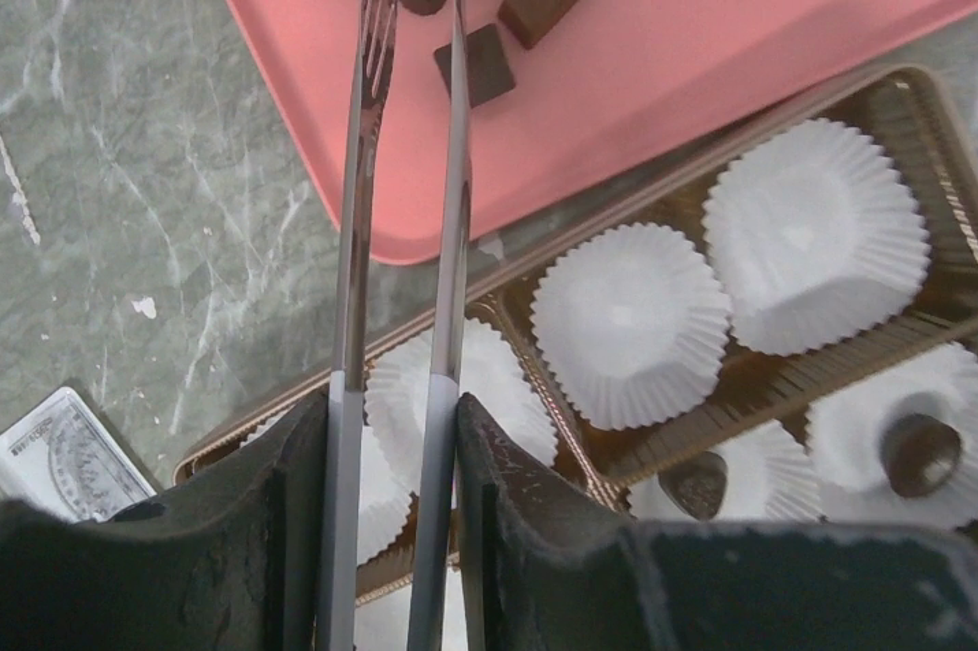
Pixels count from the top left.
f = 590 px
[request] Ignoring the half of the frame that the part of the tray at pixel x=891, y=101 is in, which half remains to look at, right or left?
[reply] left
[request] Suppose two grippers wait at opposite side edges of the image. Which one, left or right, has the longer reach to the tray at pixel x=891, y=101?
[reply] left
